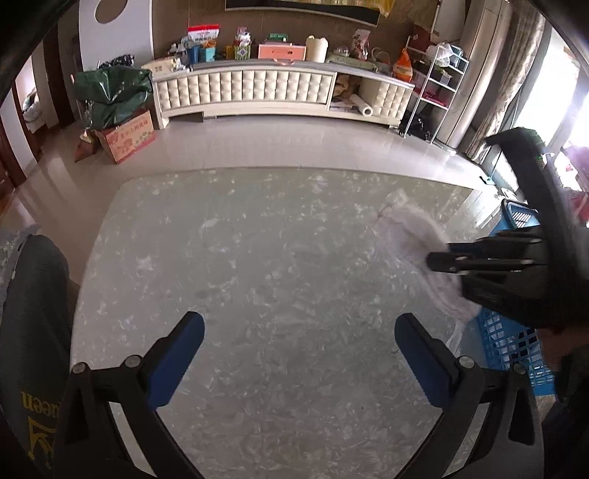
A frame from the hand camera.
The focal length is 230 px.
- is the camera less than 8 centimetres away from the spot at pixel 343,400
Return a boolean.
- False
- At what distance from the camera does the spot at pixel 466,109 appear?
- Looks like 1.134 metres.
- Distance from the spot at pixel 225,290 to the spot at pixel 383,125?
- Close to 1.720 metres.
